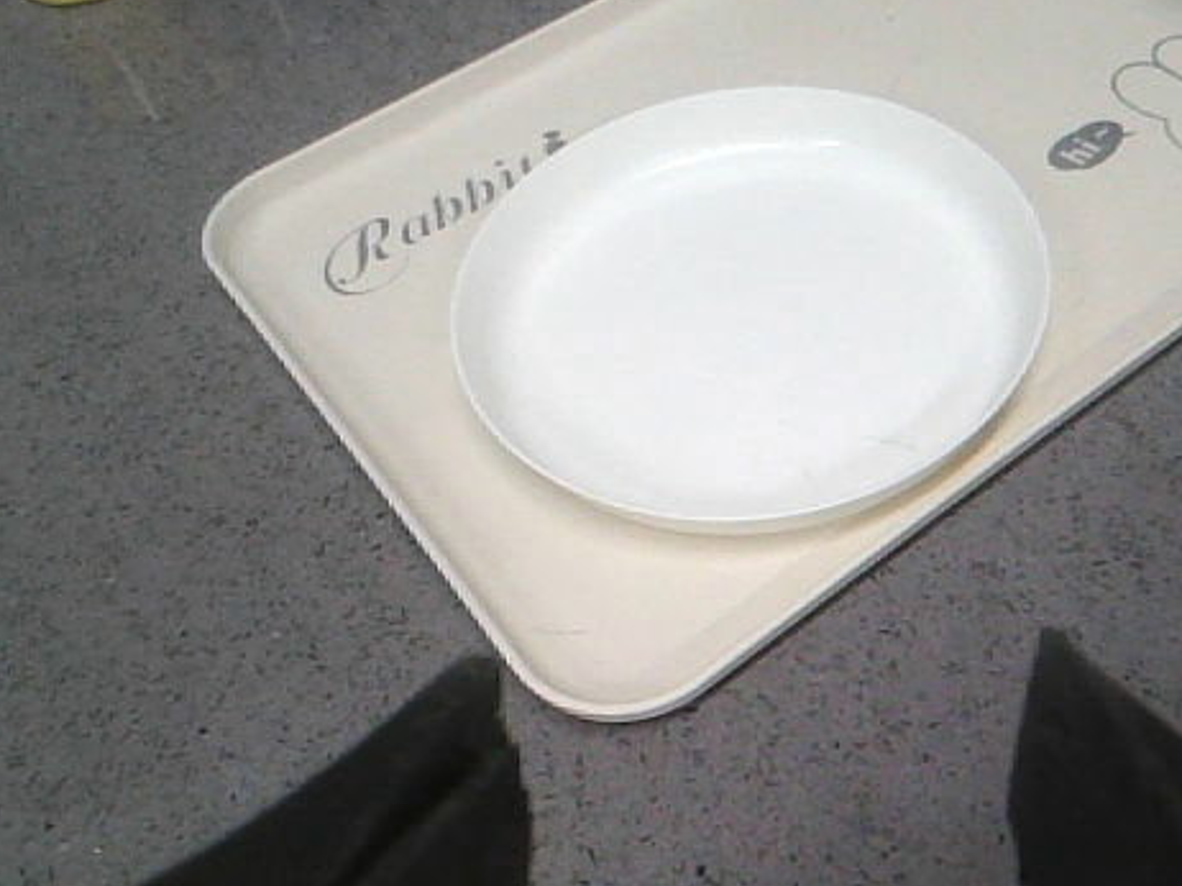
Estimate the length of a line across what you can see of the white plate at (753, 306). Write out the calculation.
Physical size ≈ 18.0 cm
Edges: (454, 309), (1045, 309)
Apparent size = 1045 - 454 = 591 px
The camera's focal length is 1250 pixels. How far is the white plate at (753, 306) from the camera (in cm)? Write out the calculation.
Depth = focal length · physical size / apparent size = 1250 · 18.0 / 591 = 38.1 cm
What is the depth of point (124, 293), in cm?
43.5
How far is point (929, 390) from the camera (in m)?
0.372
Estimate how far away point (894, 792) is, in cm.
30.5
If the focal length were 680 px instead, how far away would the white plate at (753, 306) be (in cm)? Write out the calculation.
Depth = focal length · physical size / apparent size = 680 · 18.0 / 591 = 20.7 cm
